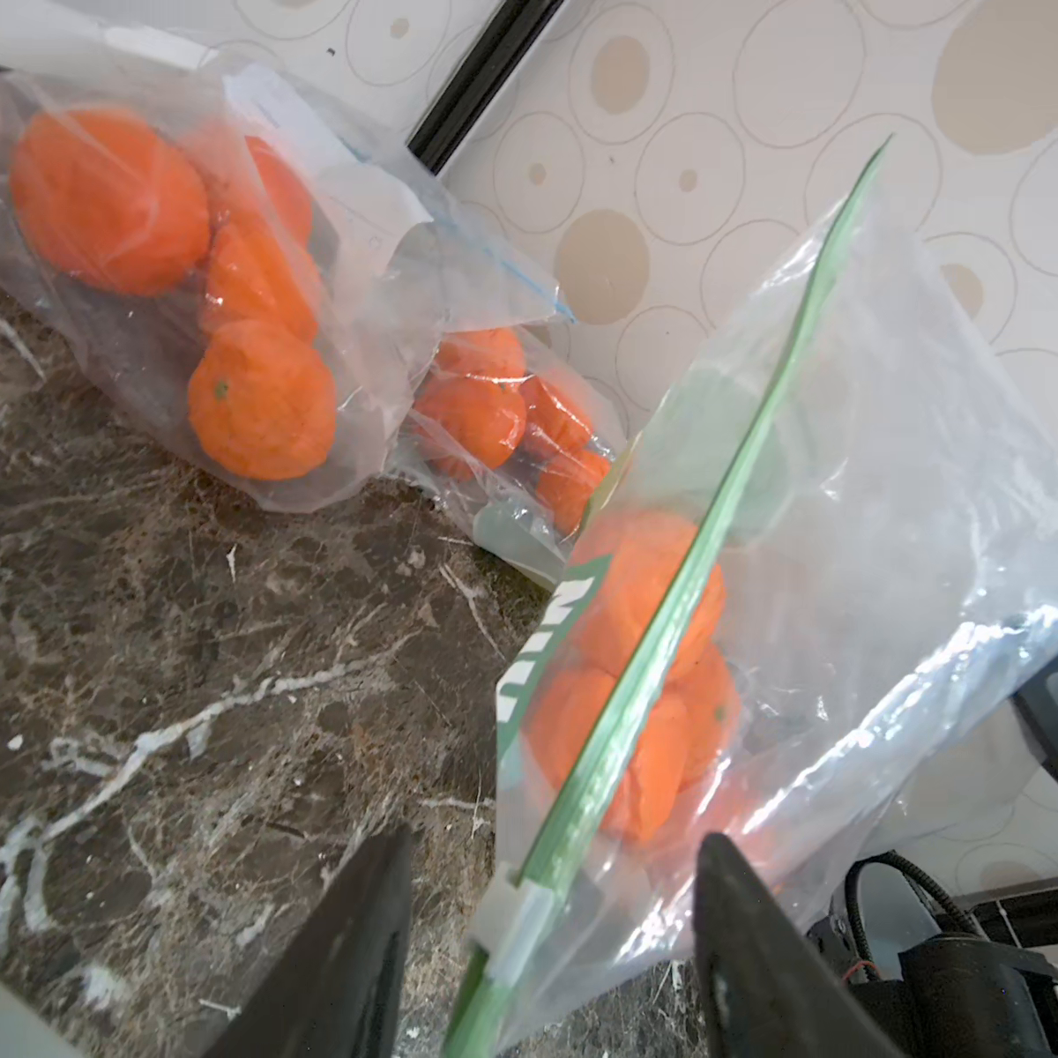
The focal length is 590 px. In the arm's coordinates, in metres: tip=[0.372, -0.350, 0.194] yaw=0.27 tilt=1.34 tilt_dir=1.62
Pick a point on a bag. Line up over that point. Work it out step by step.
Bag: at (243, 251)
Spot straight below the gripper: (512, 874)
Error right in the image ≈ -0.098 m
Error up in the image ≈ 0.251 m
Image right, in the arm's axes = (cos(yaw), sin(yaw)) = (cos(0.27), sin(0.27)) = (0.964, 0.267)
Image up, in the arm's axes = (-sin(yaw), cos(yaw)) = (-0.267, 0.964)
Move = error right × image right + error up × image up = -0.098 × (0.964, 0.267) + 0.251 × (-0.267, 0.964) = (-0.161, 0.216) m
Target = tip + move = (0.372, -0.350) + (-0.161, 0.216) = (0.211, -0.134) m
Length of the move = √((-0.161)² + 0.216²) = 0.269 m
Already lined up (within 0.02 m)? 0.269 ≥ 0.02, so no
